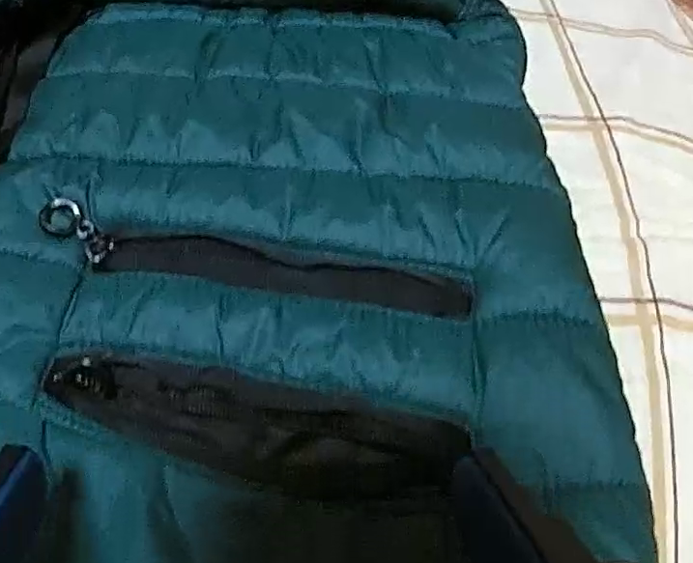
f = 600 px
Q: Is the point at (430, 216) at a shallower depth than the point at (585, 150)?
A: yes
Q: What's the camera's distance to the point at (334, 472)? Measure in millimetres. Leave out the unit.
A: 128
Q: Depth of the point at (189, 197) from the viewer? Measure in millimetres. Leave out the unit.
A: 174
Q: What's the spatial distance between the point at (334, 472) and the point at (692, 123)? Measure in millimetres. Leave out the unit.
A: 253
